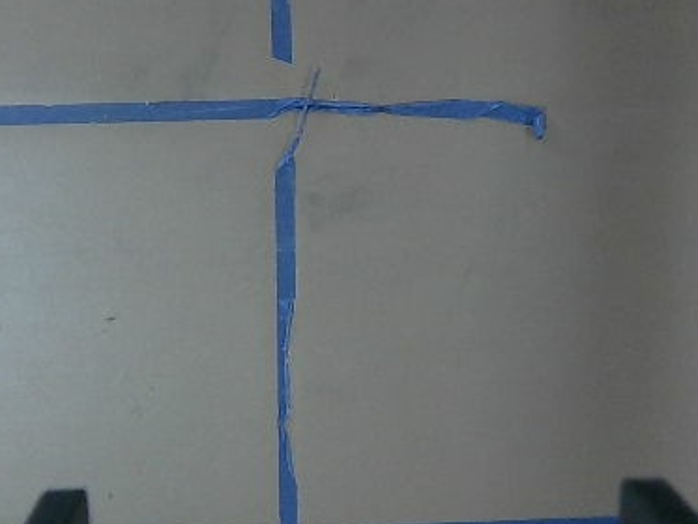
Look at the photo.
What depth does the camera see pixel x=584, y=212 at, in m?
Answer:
Looks like 0.466 metres.
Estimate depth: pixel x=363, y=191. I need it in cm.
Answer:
Estimated at 45.1 centimetres.
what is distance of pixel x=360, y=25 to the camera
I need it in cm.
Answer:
Estimated at 42.8 centimetres.
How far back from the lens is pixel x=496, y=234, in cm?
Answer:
Estimated at 46.5 centimetres.
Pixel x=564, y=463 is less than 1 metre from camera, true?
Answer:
yes
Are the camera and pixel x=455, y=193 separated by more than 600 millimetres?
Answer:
no
